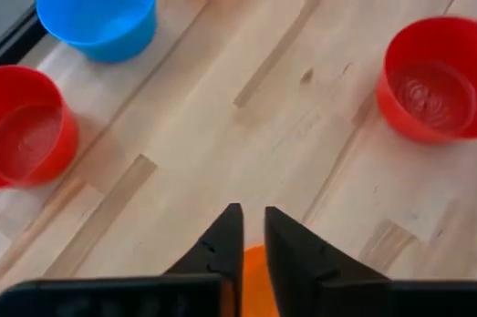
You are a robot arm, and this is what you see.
[request] Say whether the arm needs to shift left or right to align with the red mini bowl seen at (6, 127).
[reply] Left
[request] Along the direction of approach, how far does the red mini bowl seen at (6, 127) lie ahead of the tips?
[reply] Roughly 20.0 centimeters
